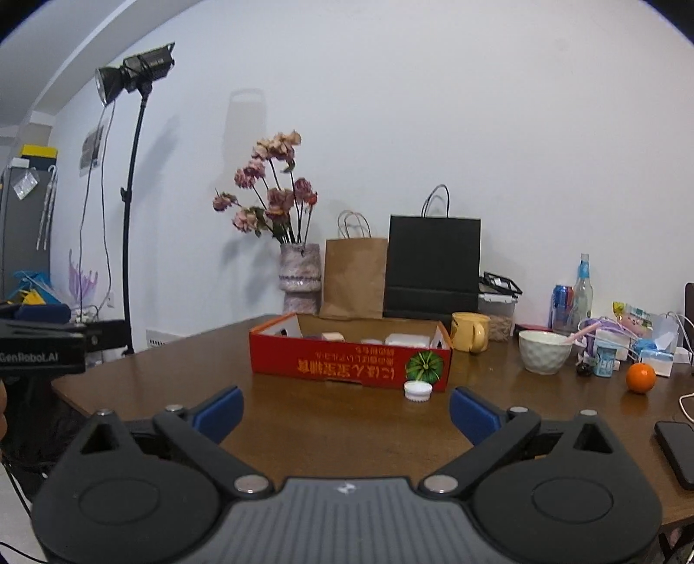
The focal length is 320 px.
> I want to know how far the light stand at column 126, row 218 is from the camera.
89.2 centimeters
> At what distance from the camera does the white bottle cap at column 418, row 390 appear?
44.0 centimeters
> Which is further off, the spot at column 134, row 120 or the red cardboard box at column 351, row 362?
The spot at column 134, row 120
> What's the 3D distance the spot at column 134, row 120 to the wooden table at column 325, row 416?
192.7 centimeters
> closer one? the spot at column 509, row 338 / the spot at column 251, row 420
The spot at column 251, row 420
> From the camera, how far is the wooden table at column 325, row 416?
39.0 centimeters
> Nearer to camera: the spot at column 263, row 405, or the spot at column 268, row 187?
The spot at column 263, row 405
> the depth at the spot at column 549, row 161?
75.7 centimeters
